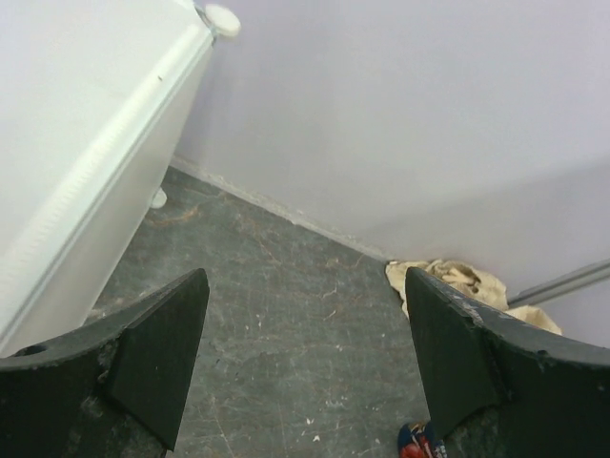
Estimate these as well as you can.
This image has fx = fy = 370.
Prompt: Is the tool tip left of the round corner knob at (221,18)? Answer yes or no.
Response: No.

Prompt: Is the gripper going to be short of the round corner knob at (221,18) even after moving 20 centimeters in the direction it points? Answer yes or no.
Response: Yes.

